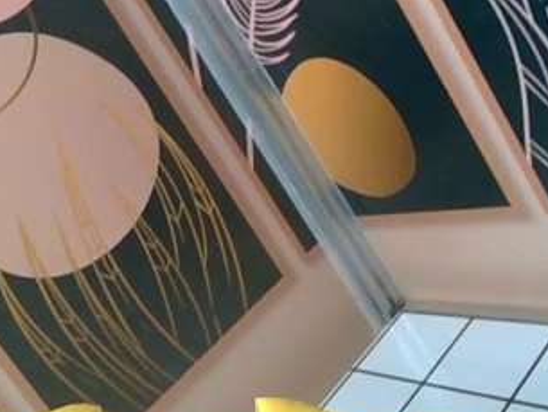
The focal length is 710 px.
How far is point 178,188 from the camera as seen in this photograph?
0.796 m

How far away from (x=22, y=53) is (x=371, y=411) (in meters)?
0.513

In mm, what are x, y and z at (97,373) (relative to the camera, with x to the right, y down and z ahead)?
(-183, 174, 726)

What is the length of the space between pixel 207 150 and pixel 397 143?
21.2 centimetres

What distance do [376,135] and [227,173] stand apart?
0.176 meters

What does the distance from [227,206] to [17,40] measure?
30.1cm

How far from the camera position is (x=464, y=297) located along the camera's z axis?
2.791ft

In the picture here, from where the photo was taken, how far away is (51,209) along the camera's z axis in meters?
0.709

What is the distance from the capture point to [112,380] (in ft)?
2.409

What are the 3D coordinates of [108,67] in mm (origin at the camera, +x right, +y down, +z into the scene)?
(-180, -151, 755)

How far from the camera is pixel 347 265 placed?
913 mm

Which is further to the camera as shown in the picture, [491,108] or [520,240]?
[520,240]

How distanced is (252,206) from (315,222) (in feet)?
0.292

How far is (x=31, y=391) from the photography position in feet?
2.244

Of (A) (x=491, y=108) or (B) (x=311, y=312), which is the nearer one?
(A) (x=491, y=108)

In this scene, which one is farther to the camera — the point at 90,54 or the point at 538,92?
the point at 90,54

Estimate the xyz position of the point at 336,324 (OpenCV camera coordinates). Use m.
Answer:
(0.075, 0.147, 0.912)

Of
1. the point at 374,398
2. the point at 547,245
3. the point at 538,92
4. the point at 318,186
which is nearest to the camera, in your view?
the point at 538,92

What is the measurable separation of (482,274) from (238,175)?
288 millimetres

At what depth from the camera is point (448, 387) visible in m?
0.725

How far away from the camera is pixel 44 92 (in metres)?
0.711

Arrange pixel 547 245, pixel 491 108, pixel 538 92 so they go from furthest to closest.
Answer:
pixel 547 245 → pixel 491 108 → pixel 538 92

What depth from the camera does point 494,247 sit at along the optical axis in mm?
771
